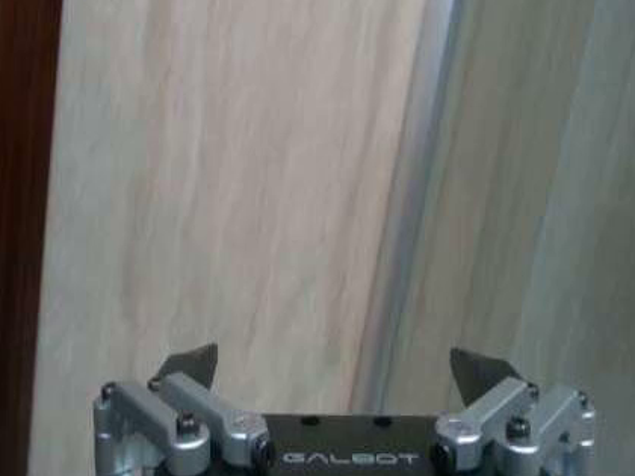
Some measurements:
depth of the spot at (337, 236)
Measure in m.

0.63 m

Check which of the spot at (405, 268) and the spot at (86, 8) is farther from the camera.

The spot at (405, 268)

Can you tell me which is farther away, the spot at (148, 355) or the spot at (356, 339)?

The spot at (356, 339)

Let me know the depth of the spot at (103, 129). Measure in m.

0.38 m

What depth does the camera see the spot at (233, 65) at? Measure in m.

0.45 m

